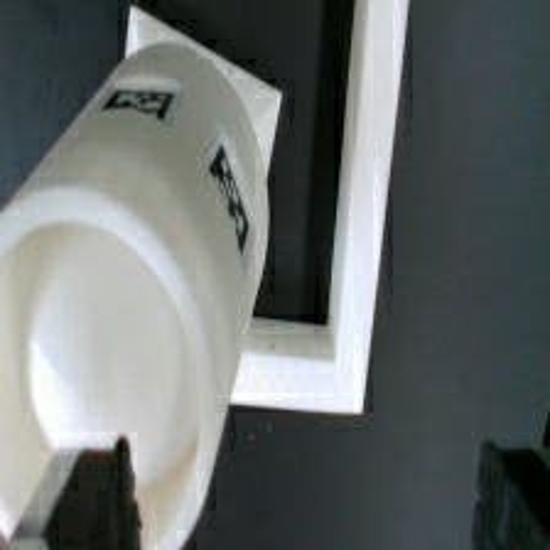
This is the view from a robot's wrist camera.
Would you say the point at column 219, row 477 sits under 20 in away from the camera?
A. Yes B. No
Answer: A.
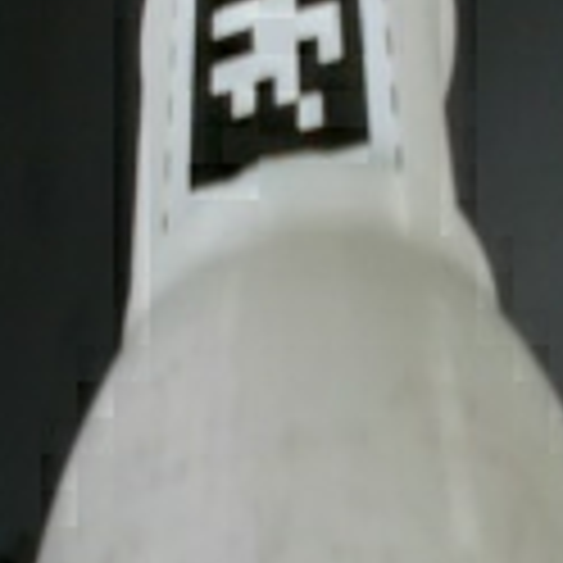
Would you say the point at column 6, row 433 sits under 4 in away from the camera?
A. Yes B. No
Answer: B.
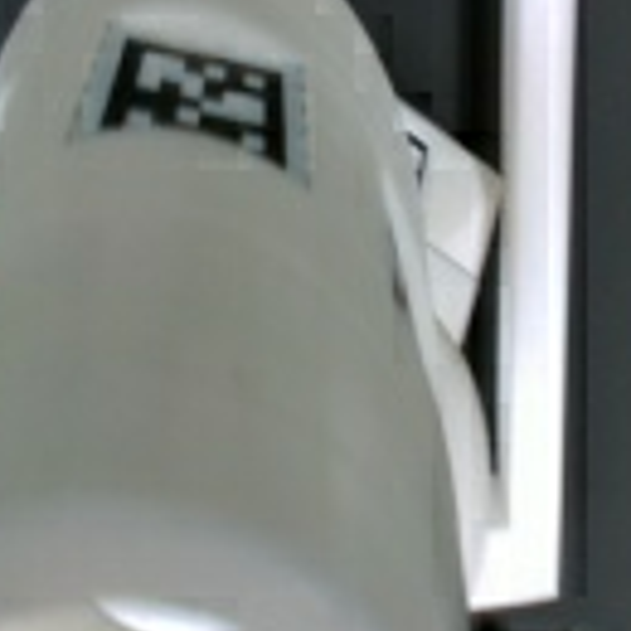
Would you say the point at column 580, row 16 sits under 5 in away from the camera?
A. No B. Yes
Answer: A.
